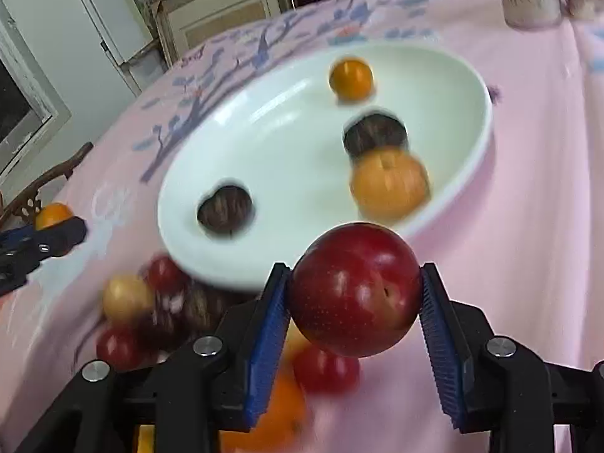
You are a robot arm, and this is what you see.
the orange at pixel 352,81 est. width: 1.4 inches
